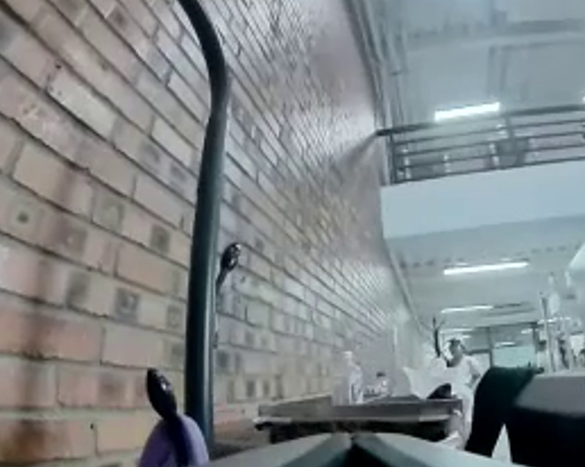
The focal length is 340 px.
Query: Estimate the distance between the camera and the surface at column 407, row 236. In millimetres, please. Number only.
Result: 3762
Query: How long would a straight line from the surface at column 407, row 236 to the surface at column 105, row 28 be (millimetres)? Number only.
Result: 3659
Query: For this image, is the surface at column 345, row 134 less than 4000 millimeters away from the camera? Reply YES or NO.
Result: YES
Query: Depth to the surface at column 105, row 28, please. In millimetres, please. Number only.
Result: 496
Query: Tell me the distance from the viewpoint to the surface at column 196, row 413. In millimetres, please. Number only.
Result: 260
